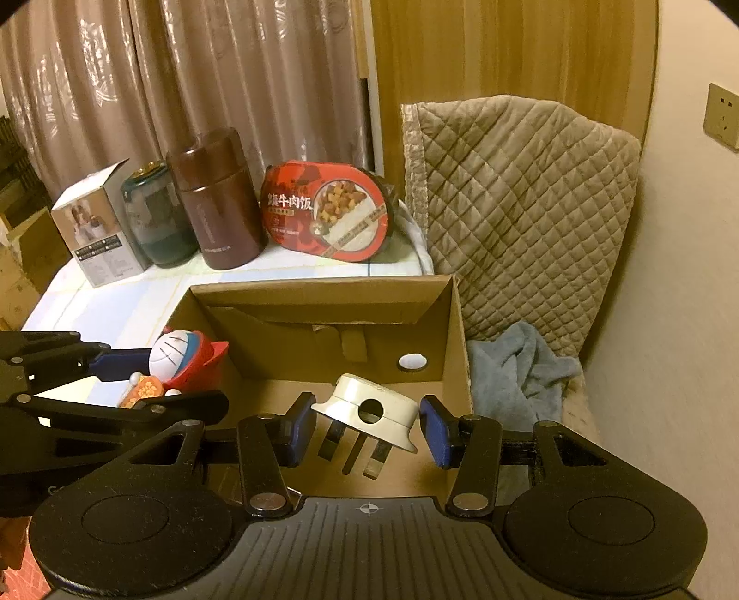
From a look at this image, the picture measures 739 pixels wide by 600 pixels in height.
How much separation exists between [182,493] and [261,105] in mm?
1374

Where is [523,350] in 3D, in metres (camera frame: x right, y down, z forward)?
(0.271, 0.053, 0.560)

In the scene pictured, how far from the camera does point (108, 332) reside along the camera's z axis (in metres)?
0.420

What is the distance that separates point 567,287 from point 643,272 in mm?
183

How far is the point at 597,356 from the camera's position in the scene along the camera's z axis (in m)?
0.714

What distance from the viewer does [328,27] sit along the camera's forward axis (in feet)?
2.985

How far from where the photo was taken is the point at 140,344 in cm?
39.8

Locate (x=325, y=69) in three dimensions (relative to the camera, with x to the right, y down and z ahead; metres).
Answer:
(-0.155, -0.931, 1.033)

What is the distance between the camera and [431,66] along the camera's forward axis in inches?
15.22

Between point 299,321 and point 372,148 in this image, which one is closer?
point 299,321

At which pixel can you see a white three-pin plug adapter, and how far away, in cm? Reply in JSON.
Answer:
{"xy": [369, 409], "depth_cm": 12.2}

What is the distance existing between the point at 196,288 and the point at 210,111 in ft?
4.105

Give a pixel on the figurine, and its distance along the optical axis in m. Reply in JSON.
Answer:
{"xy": [179, 358], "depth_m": 0.161}

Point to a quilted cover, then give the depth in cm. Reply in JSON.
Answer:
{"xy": [522, 217], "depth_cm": 49.2}

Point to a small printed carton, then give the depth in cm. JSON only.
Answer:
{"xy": [99, 231], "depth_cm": 43.2}

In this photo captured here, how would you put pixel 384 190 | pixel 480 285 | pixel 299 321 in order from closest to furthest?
pixel 299 321
pixel 384 190
pixel 480 285

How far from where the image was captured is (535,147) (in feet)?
1.366

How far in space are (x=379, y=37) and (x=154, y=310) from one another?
1.656 ft

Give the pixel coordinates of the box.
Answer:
(457, 333)

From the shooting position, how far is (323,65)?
1.018 meters

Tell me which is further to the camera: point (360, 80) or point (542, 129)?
point (360, 80)

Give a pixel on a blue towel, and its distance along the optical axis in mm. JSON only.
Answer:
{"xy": [522, 369], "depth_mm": 535}

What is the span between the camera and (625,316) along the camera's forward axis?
1.948 feet
